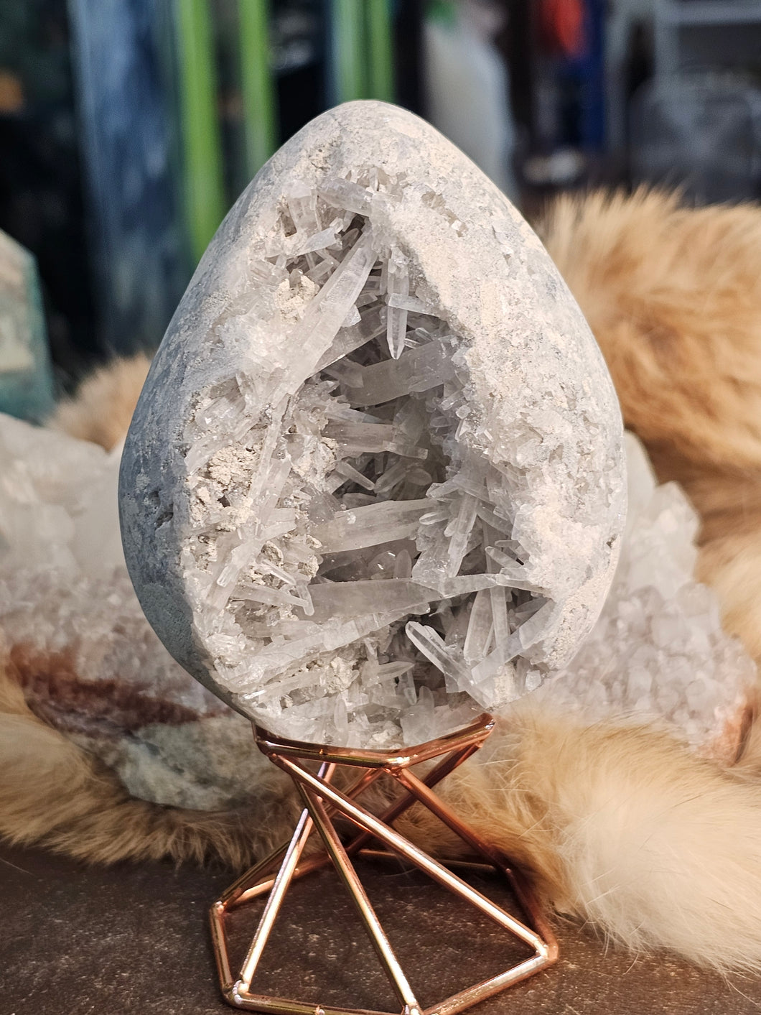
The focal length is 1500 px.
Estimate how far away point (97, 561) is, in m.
0.412
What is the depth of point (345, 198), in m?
0.295
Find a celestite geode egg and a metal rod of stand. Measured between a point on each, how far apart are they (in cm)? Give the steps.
Celestite geode egg: pixel (373, 447), depth ~ 31.3 cm
Metal rod of stand: pixel (360, 901), depth ~ 31.8 cm
Offset in the image plane ~ 9.6 cm
Depth offset = 31.8 - 31.3 = 0.5 cm
Straight-line distance = sqrt(offset in the image plane**2 + depth offset**2) = sqrt(9.6**2 + 0.5**2) = 9.6 cm
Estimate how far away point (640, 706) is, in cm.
37.0
